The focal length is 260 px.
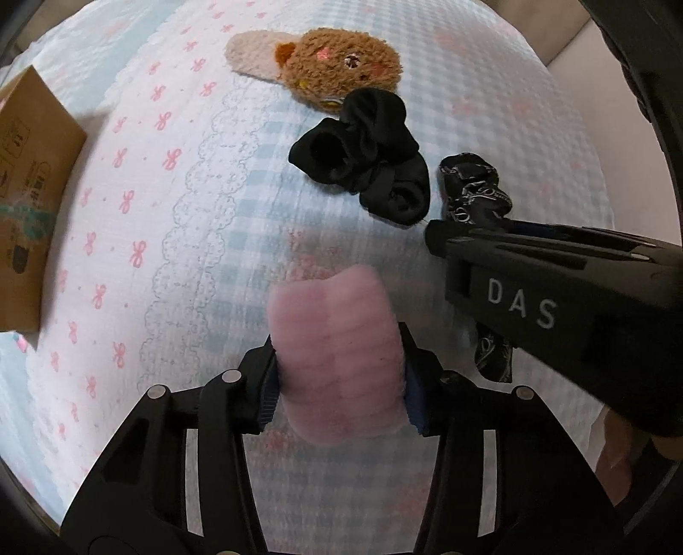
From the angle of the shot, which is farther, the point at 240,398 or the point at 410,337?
the point at 410,337

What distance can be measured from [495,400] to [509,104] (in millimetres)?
209

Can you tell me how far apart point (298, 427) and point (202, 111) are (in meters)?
0.181

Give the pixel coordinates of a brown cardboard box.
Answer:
(30, 201)

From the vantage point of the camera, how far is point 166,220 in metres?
0.118

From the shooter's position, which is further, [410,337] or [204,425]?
[410,337]

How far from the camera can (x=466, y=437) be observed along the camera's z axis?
2.01 inches

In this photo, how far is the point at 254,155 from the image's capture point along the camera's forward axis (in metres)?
0.127

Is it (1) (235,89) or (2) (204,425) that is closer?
(2) (204,425)

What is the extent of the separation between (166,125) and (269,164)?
0.276 feet

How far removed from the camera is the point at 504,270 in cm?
6.7

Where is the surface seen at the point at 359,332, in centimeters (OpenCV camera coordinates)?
(0.6, 2.5, 9.5)

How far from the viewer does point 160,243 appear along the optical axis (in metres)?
0.116

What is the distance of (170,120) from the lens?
0.124 m

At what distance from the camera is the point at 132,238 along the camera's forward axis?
0.114m

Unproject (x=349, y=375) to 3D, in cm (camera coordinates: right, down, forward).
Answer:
(0.3, 4.1, 9.3)

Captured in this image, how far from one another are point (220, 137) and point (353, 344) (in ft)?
0.426

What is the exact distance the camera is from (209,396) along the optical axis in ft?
0.214

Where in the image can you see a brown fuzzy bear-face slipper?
(337, 64)
